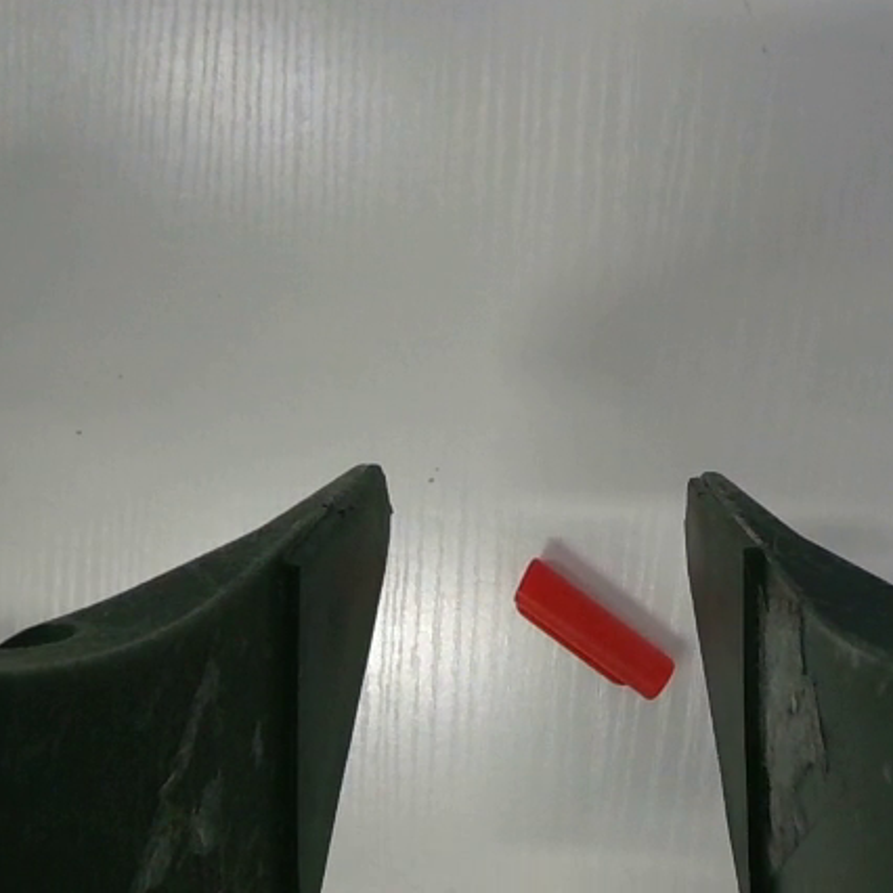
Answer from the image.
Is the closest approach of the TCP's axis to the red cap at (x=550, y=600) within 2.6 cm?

No

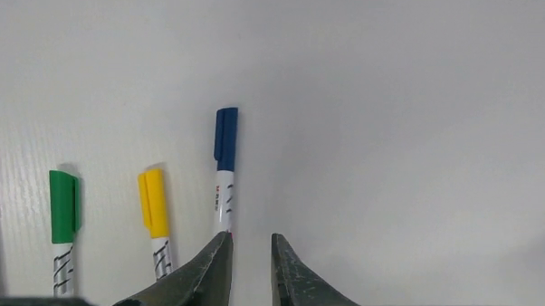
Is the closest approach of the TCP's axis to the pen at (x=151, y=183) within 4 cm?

No

